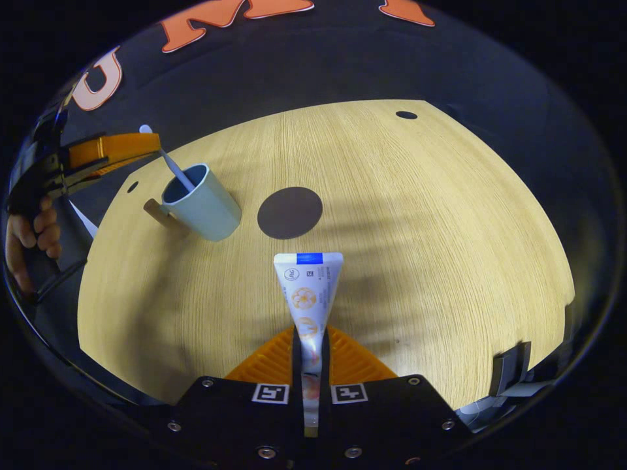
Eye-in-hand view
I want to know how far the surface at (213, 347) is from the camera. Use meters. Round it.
about 0.19 m
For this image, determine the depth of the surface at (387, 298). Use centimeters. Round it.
about 19 cm
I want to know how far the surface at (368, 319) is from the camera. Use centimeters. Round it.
about 19 cm
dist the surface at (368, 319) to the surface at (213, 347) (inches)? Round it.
about 7 in
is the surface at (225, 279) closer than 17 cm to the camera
no
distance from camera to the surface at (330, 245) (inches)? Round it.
about 9 in
